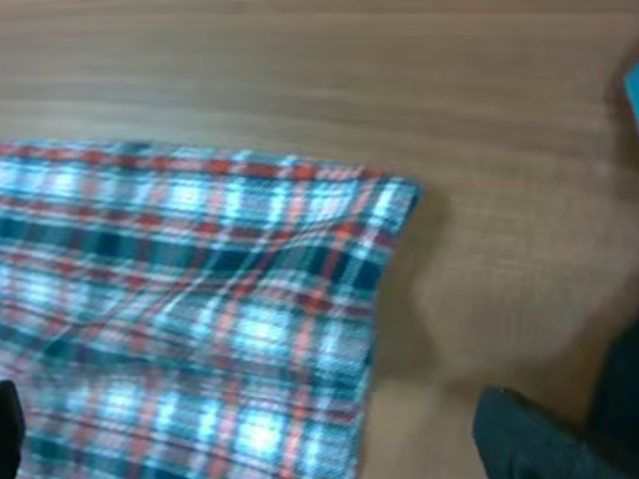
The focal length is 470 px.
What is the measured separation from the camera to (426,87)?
0.26 meters

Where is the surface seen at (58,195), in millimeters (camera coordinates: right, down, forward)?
(-180, -31, 305)

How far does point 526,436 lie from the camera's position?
84 millimetres

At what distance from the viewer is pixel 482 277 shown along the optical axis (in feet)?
0.78

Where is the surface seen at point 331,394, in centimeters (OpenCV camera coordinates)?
(0.5, 7.9, 24.4)

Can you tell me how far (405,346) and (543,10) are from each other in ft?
0.59

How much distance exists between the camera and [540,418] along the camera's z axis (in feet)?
0.27

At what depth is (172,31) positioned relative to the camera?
300mm

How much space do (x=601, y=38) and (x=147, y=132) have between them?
0.25 m

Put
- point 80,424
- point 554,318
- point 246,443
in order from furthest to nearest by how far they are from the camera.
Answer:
point 80,424
point 246,443
point 554,318

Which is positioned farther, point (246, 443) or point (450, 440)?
point (246, 443)

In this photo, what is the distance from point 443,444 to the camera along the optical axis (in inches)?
9.07

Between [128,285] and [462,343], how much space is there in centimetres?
19.3

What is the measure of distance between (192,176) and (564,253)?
0.20m

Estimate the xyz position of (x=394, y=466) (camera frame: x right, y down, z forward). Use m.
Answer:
(0.035, 0.110, 0.234)

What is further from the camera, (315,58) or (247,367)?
(315,58)

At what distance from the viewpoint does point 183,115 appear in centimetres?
28.9

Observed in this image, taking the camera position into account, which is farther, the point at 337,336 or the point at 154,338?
the point at 154,338

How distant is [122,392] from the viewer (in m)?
0.27

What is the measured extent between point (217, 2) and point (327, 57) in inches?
3.47

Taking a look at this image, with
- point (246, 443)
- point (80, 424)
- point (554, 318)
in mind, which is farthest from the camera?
point (80, 424)

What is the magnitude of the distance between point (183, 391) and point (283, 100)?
0.580ft

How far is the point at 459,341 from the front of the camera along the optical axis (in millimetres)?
235
